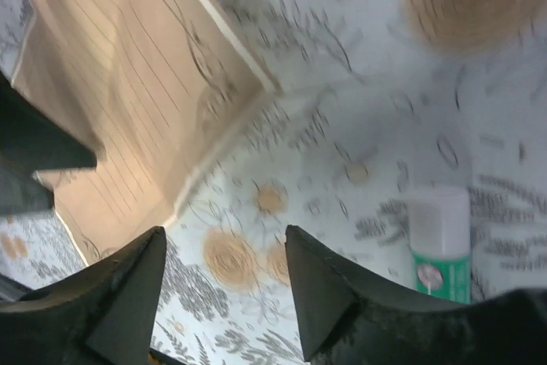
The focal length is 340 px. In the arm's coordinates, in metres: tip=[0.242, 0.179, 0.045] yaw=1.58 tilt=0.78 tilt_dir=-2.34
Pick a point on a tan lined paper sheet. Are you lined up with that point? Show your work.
Tan lined paper sheet: at (139, 71)
Spot straight below the gripper: (270, 204)
Gap right in the picture ≈ -0.091 m
Gap up in the picture ≈ 0.067 m
Picture right, in the arm's axes = (cos(yaw), sin(yaw)) = (cos(1.58), sin(1.58)) = (-0.009, 1.000)
Picture up, in the arm's axes = (-sin(yaw), cos(yaw)) = (-1.000, -0.009)
Move = gap right · picture right + gap up · picture up = -0.091 · (-0.009, 1.000) + 0.067 · (-1.000, -0.009) = (-0.066, -0.092) m
New position = tip + move = (0.242, 0.179) + (-0.066, -0.092) = (0.176, 0.087) m
Distance to move = √((-0.066)² + (-0.092)²) = 0.113 m
Lined up (within 0.02 m)? 0.113 ≥ 0.02, so no
